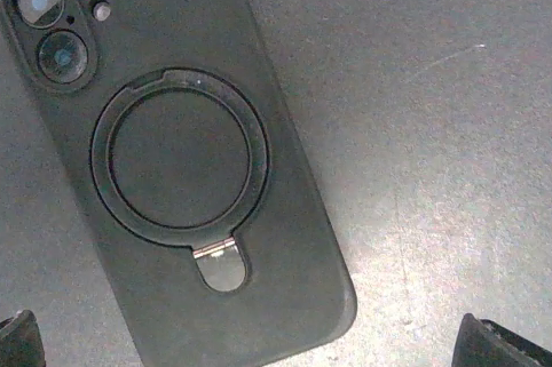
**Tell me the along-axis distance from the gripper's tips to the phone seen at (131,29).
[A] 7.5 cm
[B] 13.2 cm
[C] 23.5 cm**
[A]

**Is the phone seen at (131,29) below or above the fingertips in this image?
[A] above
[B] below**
[A]

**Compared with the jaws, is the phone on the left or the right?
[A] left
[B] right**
[A]

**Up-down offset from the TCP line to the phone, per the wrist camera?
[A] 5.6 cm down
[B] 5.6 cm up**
[B]

